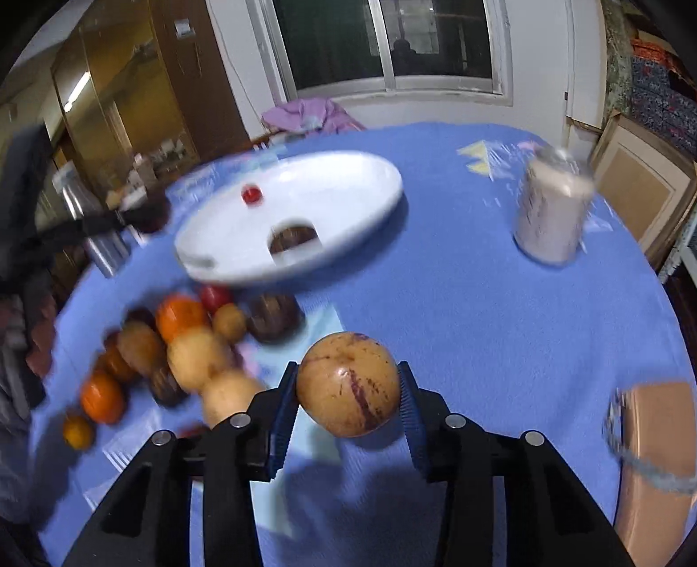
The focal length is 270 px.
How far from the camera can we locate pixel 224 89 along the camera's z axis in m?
1.07

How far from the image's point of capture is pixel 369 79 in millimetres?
1119

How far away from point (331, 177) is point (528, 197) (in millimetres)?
255

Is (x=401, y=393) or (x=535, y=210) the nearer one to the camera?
(x=401, y=393)

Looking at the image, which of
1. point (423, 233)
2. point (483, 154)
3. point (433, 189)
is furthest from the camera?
point (483, 154)

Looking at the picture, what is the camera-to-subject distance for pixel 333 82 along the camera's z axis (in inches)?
46.67

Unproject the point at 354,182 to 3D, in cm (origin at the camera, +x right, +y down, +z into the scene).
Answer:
(0.7, -12.7, 32.8)

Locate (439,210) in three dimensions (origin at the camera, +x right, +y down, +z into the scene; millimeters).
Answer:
(96, -78, 272)

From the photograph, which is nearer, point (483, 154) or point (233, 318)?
point (233, 318)

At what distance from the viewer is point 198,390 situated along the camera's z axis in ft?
0.49

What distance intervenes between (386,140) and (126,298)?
1.605ft

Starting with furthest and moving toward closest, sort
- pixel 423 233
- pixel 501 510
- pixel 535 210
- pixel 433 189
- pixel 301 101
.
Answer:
pixel 301 101 → pixel 433 189 → pixel 423 233 → pixel 535 210 → pixel 501 510

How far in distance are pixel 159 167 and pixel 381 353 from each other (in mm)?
1746

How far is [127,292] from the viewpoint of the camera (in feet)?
0.97

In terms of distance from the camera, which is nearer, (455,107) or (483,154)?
(483,154)

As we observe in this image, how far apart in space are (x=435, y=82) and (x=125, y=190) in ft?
5.69

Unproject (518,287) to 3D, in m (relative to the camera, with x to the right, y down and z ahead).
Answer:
(0.133, 0.002, 0.185)

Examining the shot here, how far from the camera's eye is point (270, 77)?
109.7cm

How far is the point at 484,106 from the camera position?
0.97 m

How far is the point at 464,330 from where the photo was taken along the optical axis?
0.563 ft

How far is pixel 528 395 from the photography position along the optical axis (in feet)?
0.42

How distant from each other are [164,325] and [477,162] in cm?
40.9

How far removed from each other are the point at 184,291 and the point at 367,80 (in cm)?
138.7
